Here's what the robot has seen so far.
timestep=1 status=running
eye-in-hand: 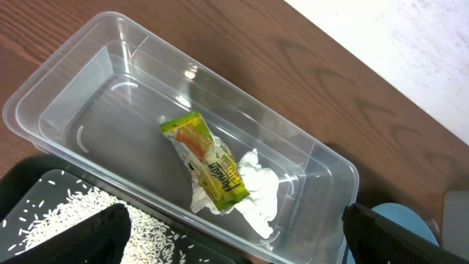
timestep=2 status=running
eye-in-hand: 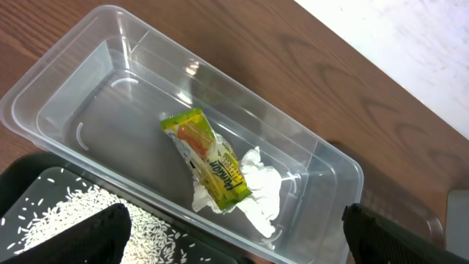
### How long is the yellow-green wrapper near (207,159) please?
12.9 cm.

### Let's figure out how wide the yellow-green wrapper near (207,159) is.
5.7 cm.

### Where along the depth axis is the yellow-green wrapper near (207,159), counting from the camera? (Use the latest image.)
28.4 cm.

